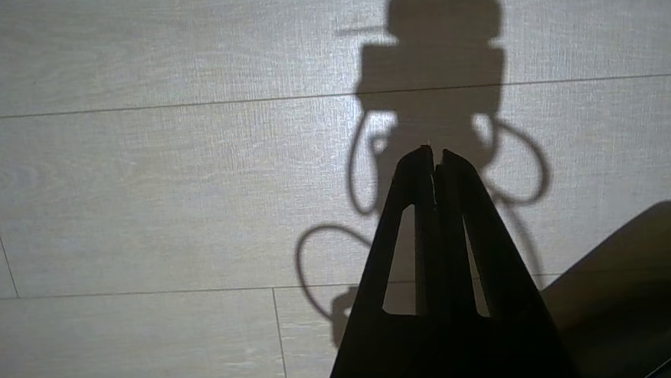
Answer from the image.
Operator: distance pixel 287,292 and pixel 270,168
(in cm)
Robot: The distance is about 13.7 centimeters.
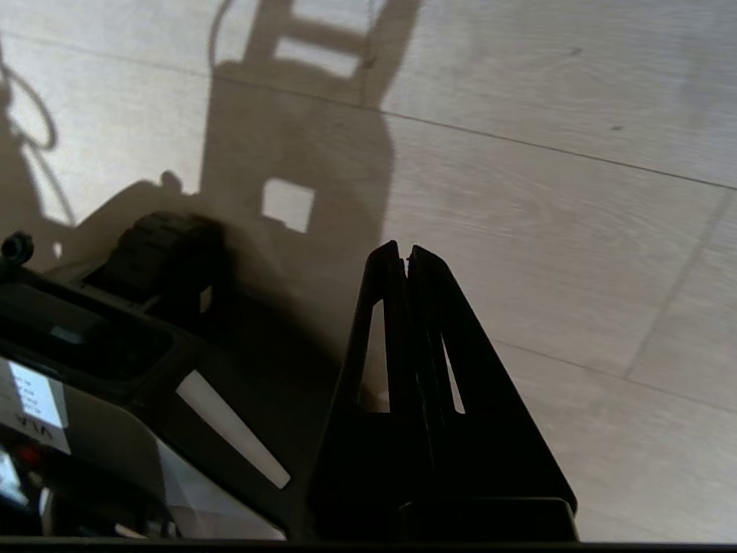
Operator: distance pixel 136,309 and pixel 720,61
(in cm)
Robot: The distance is about 45.5 centimeters.
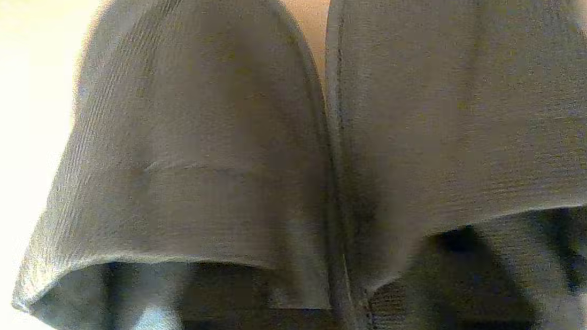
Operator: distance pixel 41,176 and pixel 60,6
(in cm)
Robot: The distance is about 11.2 centimeters.
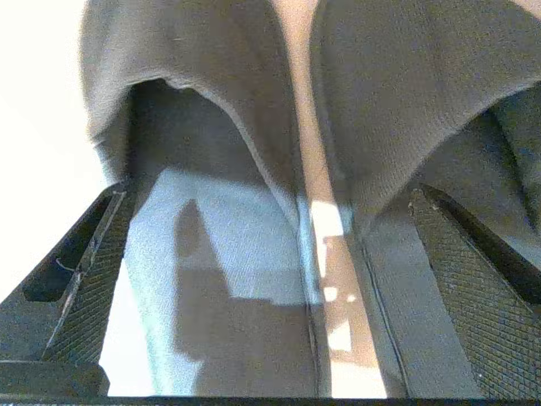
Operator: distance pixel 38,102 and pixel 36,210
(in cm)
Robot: The distance is about 6.0 centimeters.
